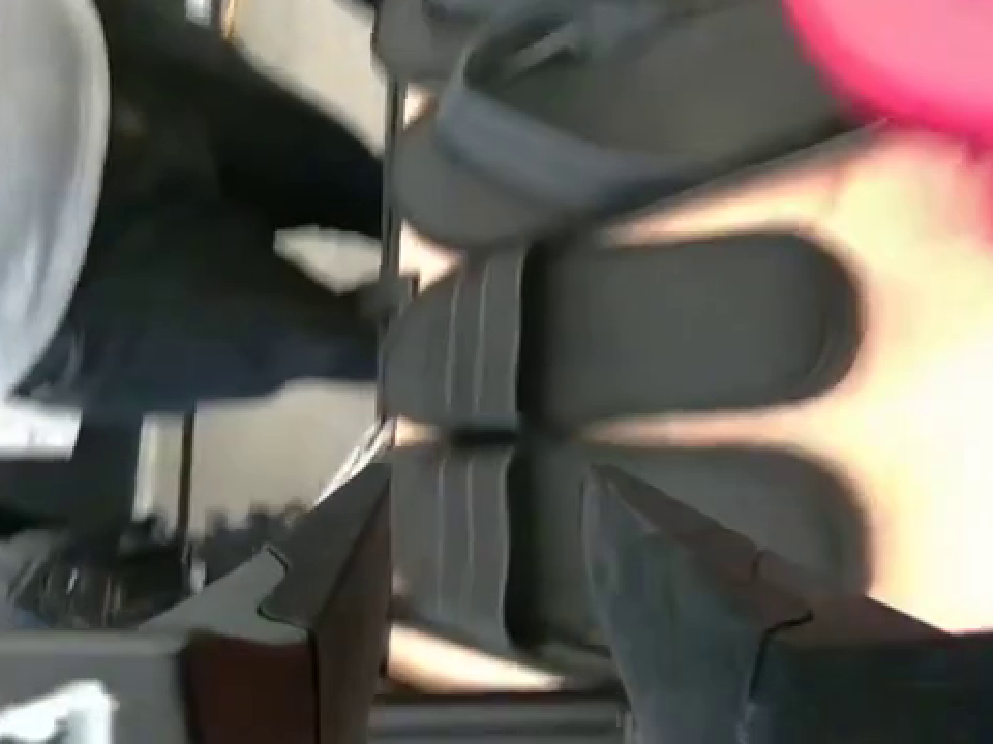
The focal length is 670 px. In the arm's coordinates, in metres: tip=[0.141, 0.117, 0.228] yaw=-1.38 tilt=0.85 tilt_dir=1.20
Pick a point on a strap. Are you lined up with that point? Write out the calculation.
Strap: pixel (452, 482)
Spot straight below the gripper: (838, 442)
Error right in the image ~ -0.185 m
Error up in the image ~ -0.027 m
Image right, in the arm's axes = (cos(yaw), sin(yaw)) = (cos(-1.38), sin(-1.38)) = (0.190, -0.982)
Image up, in the arm's axes = (-sin(yaw), cos(yaw)) = (0.982, 0.190)
Move = error right * image right + error up * image up = -0.185 * (0.190, -0.982) + (-0.027) * (0.982, 0.190) = (-0.062, 0.177) m
New position = tip + move = (0.141, 0.117) + (-0.062, 0.177) = (0.079, 0.294) m
Distance to move = sqrt((-0.062)**2 + 0.177**2) = 0.188 m
Lined up (within 0.02 m)? 0.188 >= 0.02, so no
